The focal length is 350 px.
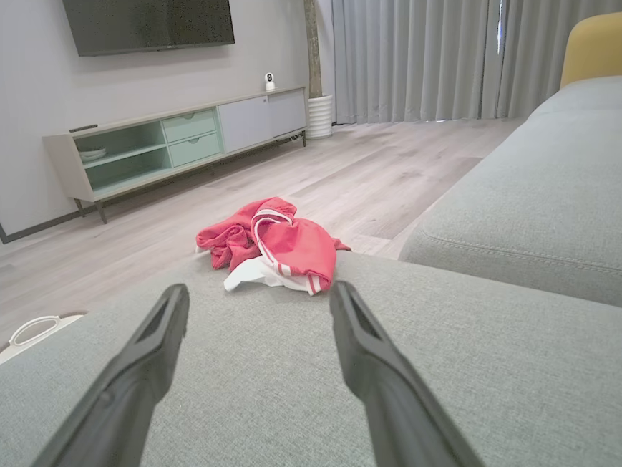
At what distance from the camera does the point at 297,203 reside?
1853 millimetres

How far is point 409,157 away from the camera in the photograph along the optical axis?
2.480 metres

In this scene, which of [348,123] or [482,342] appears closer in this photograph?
[482,342]

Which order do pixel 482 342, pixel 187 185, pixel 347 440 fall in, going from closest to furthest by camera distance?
1. pixel 347 440
2. pixel 482 342
3. pixel 187 185

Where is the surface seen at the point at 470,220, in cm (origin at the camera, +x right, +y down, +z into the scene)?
(24.1, -1.8, 58.6)

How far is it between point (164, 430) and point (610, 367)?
0.310 meters

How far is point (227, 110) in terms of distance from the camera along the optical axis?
2486 mm

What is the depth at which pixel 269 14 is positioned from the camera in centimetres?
310.7

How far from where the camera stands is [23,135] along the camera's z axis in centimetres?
177.2

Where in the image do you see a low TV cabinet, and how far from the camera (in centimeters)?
[168, 147], 218.2 centimeters

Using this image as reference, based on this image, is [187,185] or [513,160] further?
[187,185]

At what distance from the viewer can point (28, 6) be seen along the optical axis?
5.601ft

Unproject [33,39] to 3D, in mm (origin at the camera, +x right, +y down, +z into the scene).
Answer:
(-1488, -1059, 1749)

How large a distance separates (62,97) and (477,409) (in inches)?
96.74

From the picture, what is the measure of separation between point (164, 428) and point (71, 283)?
1.353 metres

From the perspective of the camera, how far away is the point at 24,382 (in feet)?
0.950

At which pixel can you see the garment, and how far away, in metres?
(275, 245), 0.435 metres

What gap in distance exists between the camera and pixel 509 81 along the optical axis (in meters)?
3.316

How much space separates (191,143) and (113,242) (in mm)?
955
